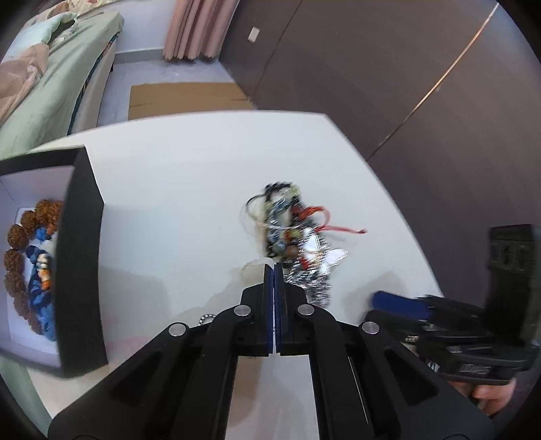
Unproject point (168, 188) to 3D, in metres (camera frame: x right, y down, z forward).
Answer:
(-0.083, -0.023, 0.154)

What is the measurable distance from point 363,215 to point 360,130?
1.749ft

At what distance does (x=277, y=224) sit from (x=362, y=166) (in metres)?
0.203

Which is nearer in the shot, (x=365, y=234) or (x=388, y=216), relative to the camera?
(x=365, y=234)

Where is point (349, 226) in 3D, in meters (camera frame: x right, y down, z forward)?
(0.084, 0.010, 0.214)

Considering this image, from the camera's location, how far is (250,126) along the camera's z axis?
23.5 cm

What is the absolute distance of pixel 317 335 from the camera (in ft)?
0.208

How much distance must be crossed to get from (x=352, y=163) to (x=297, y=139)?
9.1 centimetres

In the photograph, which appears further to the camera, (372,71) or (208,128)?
(372,71)

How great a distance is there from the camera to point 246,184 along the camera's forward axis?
188 millimetres

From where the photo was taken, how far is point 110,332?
86mm

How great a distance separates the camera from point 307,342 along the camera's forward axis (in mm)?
66

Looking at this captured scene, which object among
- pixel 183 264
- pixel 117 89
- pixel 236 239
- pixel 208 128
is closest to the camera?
pixel 183 264

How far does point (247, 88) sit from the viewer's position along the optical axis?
3.571 feet

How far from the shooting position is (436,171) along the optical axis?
45.1 cm

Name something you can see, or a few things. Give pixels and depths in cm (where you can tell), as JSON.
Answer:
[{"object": "black box", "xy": [78, 257]}, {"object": "white table", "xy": [176, 189], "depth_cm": 15.7}]

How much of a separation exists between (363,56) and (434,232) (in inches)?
24.87

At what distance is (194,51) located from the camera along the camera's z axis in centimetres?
105.8
